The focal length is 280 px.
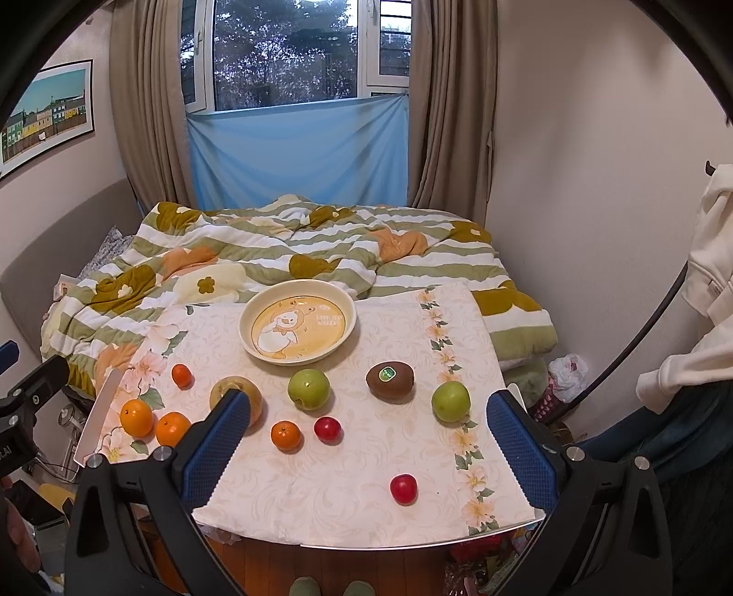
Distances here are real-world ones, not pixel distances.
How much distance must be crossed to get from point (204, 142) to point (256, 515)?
6.003ft

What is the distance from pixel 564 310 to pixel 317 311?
0.820 meters

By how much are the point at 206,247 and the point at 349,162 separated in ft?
3.134

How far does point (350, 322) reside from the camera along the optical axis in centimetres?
44.8

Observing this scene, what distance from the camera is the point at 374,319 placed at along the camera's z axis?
0.495 m

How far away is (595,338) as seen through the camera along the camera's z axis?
632 millimetres

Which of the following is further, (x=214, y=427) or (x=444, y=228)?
(x=444, y=228)

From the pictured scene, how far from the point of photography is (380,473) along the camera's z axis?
11.57 inches

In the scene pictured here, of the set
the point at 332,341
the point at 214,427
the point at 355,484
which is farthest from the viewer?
the point at 332,341

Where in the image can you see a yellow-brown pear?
(221, 388)

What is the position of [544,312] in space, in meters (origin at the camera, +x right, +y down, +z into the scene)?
(0.463, -0.002, 0.632)

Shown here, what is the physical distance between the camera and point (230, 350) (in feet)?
1.421

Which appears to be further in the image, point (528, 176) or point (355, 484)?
point (528, 176)

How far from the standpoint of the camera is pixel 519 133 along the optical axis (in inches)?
35.65

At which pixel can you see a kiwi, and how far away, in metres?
(390, 381), 0.354 metres

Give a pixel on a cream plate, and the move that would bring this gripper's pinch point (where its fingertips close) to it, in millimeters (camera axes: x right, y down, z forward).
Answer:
(298, 322), offset (-120, -21, 351)

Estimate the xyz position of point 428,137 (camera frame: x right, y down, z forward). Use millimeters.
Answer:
(324, -922, 1247)

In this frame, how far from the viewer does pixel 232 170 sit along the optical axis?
1.408 metres

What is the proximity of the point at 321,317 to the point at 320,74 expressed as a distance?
1.462m

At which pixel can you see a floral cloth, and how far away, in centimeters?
[339,481], 28.6 centimeters

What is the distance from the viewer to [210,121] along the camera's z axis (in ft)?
3.874
